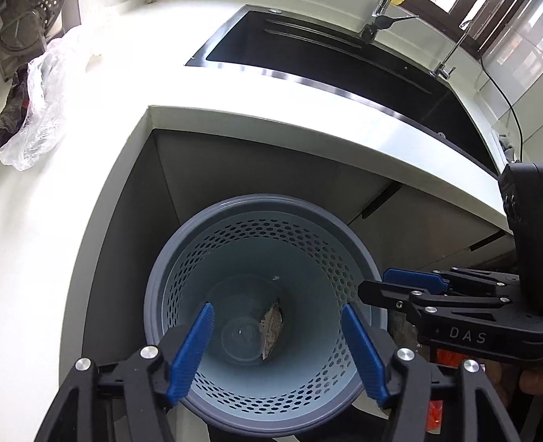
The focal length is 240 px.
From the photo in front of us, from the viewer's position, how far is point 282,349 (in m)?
0.42

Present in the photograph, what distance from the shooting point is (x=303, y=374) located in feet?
0.99

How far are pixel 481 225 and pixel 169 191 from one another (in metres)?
0.64

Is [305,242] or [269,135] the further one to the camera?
[305,242]

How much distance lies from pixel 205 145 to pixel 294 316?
1.115ft

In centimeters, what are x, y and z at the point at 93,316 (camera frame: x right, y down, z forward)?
(-17.1, 8.5, 17.2)

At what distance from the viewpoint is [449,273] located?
0.16 meters

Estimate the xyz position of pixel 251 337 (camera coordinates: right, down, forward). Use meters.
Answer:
(-0.043, 0.235, 0.452)

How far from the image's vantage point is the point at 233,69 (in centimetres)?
27.9

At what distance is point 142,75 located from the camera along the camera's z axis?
0.25 m

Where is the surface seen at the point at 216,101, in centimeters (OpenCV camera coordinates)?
(-6.1, -13.4, 24.2)

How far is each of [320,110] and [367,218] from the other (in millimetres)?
240

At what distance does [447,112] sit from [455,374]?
0.79m

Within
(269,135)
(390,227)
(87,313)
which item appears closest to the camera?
(87,313)

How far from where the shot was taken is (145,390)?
0.05 m

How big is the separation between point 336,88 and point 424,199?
221 mm

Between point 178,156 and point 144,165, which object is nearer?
point 144,165

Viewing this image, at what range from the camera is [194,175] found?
370mm

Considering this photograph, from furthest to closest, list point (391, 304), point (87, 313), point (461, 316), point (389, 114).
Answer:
point (389, 114) → point (87, 313) → point (391, 304) → point (461, 316)

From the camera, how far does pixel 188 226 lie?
0.24 m

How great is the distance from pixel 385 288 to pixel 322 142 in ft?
0.58

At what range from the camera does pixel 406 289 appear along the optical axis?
0.14 meters
